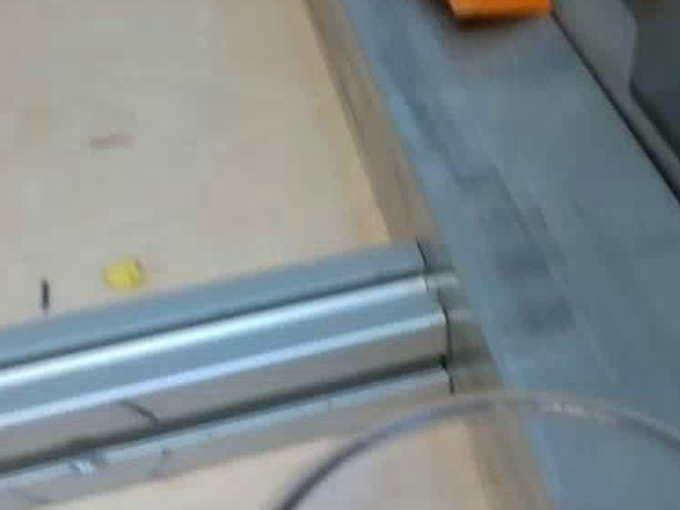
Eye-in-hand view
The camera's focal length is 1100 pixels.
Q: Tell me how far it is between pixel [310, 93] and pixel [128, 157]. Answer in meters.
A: Pixel [128, 157] lies at a distance from pixel [310, 93] of about 0.061 m.
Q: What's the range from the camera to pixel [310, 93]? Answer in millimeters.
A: Pixel [310, 93] is at a depth of 360 mm.
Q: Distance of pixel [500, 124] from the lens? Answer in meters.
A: Pixel [500, 124] appears at a camera distance of 0.250 m.
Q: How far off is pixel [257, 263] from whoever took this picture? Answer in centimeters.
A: Pixel [257, 263] has a depth from the camera of 29.9 cm.
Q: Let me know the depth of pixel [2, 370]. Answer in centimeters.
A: From where the picture was taken, pixel [2, 370] is about 23.8 cm away.
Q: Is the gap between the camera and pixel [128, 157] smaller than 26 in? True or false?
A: true
